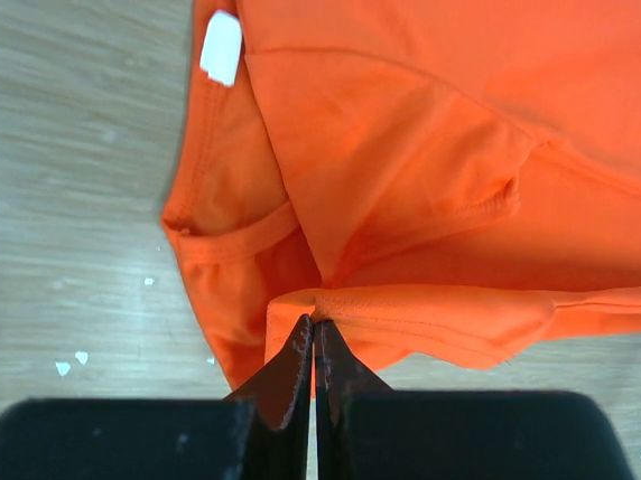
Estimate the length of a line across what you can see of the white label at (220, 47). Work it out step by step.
Actual size ≈ 1.6 cm
Edge pixels: (202, 43), (240, 52)
Size in pixels = √((240 - 202)² + (52 - 43)²) = 39 px
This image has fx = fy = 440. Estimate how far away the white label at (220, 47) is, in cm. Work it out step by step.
Depth = focal length × actual size / size in pixels = 440 × 1.6 / 39 = 18.1 cm
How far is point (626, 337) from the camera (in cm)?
41.6
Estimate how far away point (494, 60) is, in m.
0.253
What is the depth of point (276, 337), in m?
0.194
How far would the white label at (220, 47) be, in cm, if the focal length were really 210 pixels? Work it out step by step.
Depth = focal length × actual size / size in pixels = 210 × 1.6 / 39 = 8.6 cm
